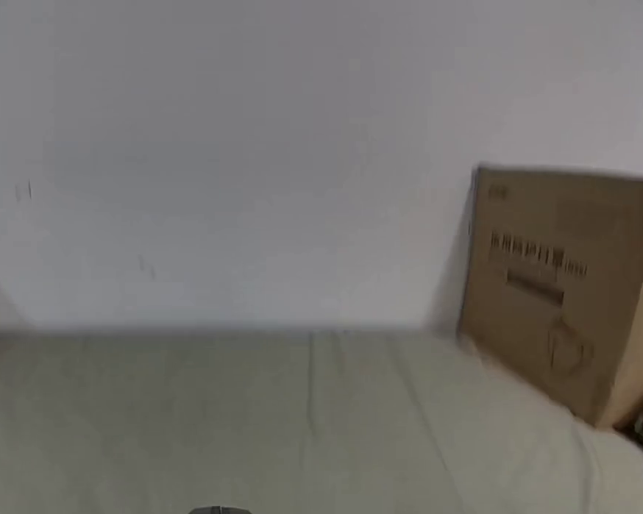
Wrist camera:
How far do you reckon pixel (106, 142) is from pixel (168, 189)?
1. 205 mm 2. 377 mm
1.
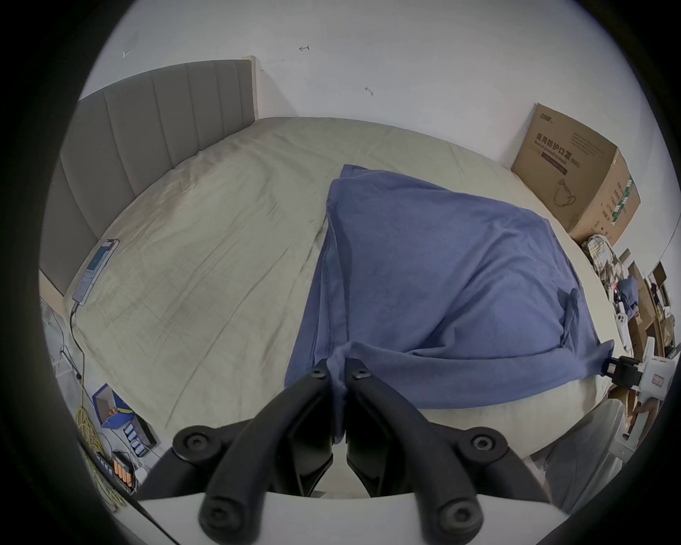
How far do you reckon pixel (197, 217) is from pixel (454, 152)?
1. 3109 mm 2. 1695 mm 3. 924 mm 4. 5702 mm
3.
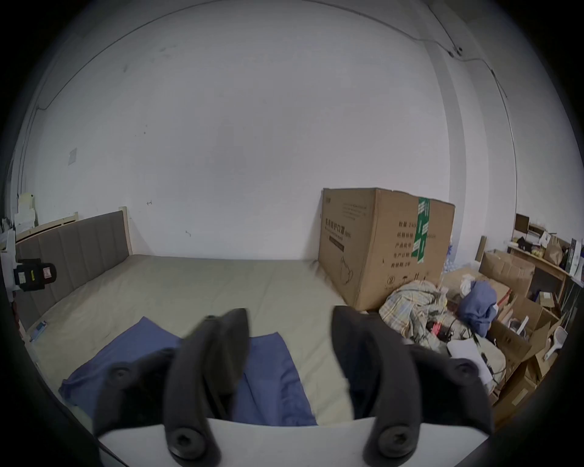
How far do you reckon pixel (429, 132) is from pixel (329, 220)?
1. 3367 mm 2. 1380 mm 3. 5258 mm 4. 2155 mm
2.
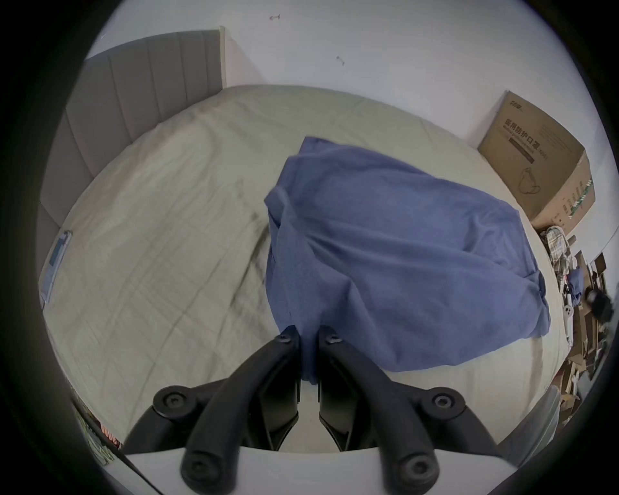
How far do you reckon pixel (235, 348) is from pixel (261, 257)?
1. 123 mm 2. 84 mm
2.
